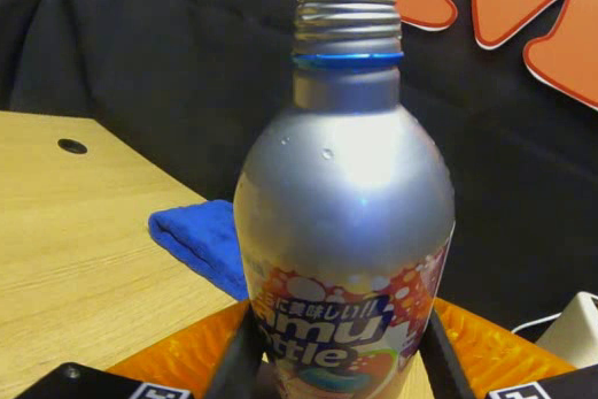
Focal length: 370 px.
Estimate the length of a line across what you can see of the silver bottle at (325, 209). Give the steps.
Physical span ≈ 5.8 cm
Edges: (234, 209), (452, 209)
Span in the image = 452 − 234 = 218 px
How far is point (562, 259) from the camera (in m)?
0.40
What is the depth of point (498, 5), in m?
0.39
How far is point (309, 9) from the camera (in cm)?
8.6
